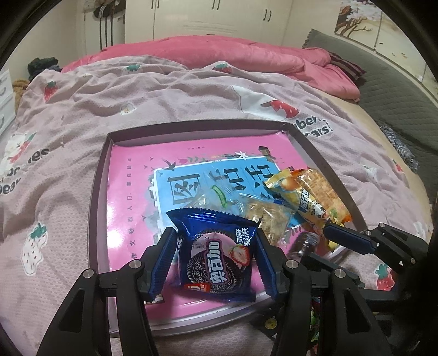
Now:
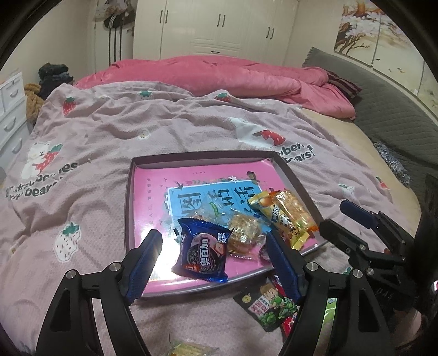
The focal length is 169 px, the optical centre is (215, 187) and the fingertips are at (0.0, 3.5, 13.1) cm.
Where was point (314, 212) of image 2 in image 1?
[345, 197]
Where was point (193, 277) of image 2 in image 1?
[202, 299]
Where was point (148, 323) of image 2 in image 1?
out of view
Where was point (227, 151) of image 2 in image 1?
[232, 120]
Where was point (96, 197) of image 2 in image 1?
[62, 187]
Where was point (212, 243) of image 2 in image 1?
[227, 248]
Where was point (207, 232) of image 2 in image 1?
[216, 231]
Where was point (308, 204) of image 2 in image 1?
[337, 188]
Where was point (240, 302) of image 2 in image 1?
[262, 329]
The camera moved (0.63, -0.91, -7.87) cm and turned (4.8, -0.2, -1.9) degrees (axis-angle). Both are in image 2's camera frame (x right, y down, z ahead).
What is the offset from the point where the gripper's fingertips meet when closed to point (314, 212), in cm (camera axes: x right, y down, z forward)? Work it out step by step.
Match in image 1: (345, 197)
Lens distortion: too large to triangulate
Depth by eye: about 26.7 cm
Right of the camera: about 17.9 cm
Down from the camera: about 4.5 cm
From the fingertips = (right, down, depth) - fingertips = (17.9, 4.5, 26.7) - (0.0, 3.5, 13.1) = (17.9, 1.0, 13.6) cm
If I closed now, would that point be between the fingertips? no
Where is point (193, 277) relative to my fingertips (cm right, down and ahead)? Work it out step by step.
Match in image 1: (202, 299)
Lens distortion: too large to triangulate
Depth by eye: about 18.8 cm
Right of the camera: about -2.7 cm
Down from the camera: about 11.2 cm
From the fingertips = (right, down, depth) - fingertips = (-2.7, 11.2, 18.8) - (0.0, 3.5, 13.1) = (-2.7, 7.7, 5.7) cm
If I closed now, would that point be between the fingertips? no
